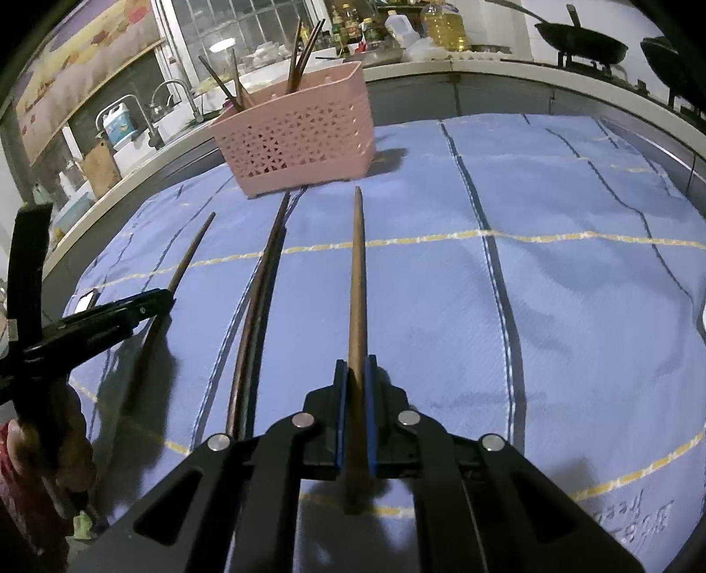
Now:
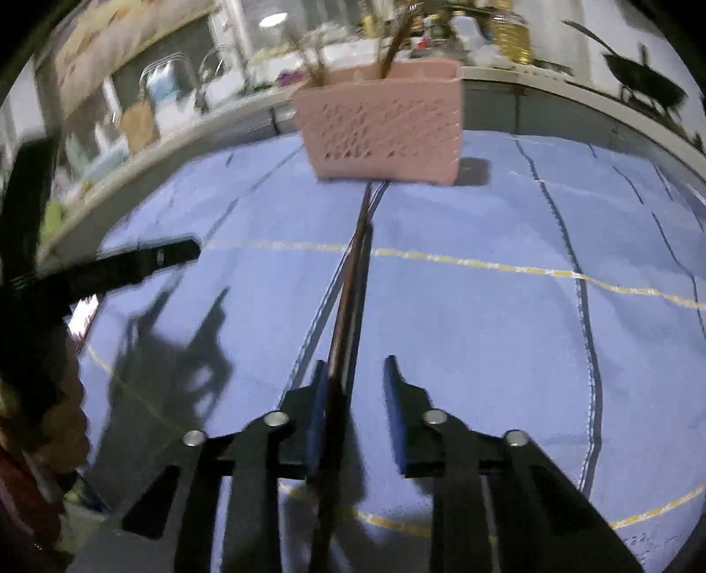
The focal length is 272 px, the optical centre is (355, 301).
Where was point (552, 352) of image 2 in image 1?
[455, 312]
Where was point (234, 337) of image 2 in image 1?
[176, 344]
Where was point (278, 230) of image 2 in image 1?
[211, 249]
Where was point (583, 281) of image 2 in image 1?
[491, 237]
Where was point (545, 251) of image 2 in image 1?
[450, 217]
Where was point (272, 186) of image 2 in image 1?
[210, 211]
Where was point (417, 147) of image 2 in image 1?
[323, 150]
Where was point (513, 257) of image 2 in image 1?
[415, 230]
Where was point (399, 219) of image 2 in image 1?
[310, 218]
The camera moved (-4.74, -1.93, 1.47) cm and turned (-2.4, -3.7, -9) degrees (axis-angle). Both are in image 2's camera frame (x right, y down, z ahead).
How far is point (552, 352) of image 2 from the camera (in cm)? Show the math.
Same point in image 1: (455, 312)
Lens distortion: too large to triangulate
Depth: about 11.8 cm
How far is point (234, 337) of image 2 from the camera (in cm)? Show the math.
Same point in image 1: (176, 344)
Lens distortion: too large to triangulate
Depth: about 16.6 cm
